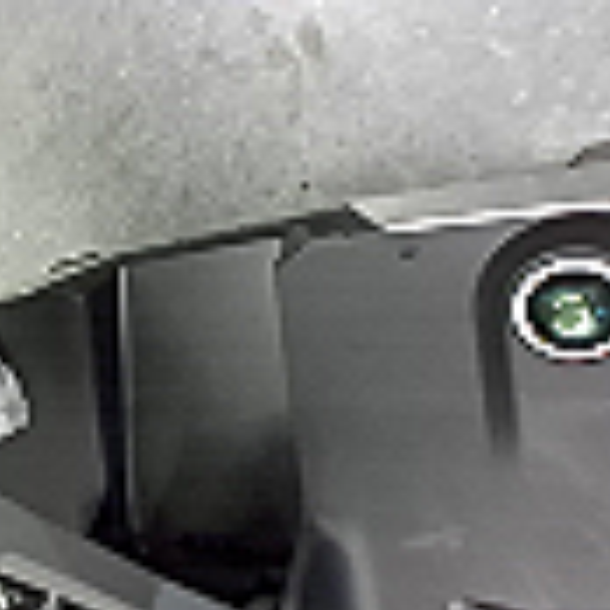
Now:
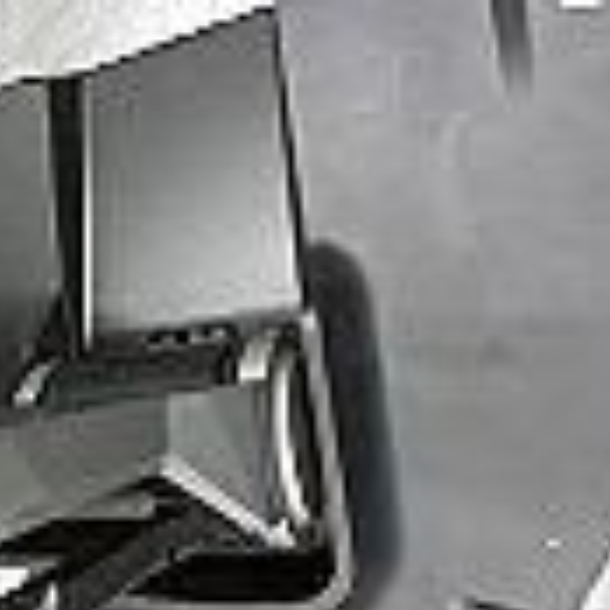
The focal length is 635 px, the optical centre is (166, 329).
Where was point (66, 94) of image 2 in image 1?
[106, 299]
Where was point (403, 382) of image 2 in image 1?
out of view
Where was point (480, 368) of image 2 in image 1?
out of view
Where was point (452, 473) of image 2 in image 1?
out of view
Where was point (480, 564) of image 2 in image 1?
out of view
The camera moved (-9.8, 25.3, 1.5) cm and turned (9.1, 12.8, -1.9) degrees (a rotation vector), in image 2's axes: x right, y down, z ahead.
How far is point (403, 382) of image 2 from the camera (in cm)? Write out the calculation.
Match in image 1: out of view, so can't triangulate
Estimated depth ≈ 37.1 cm
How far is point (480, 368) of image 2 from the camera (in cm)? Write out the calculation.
Match in image 1: out of view, so can't triangulate
Estimated depth ≈ 35.8 cm
